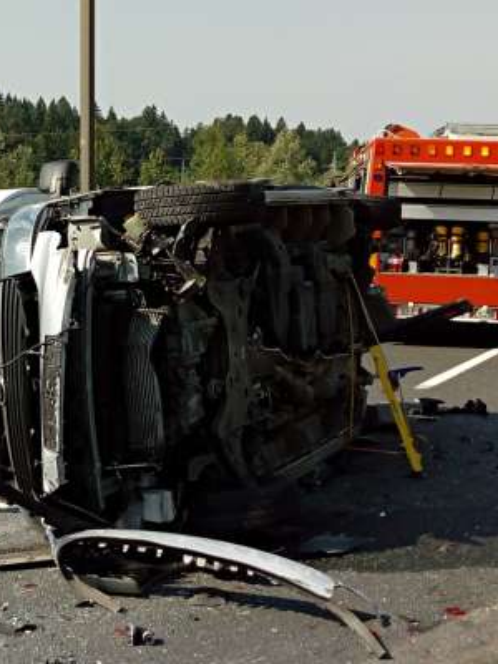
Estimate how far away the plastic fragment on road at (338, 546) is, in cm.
501.6
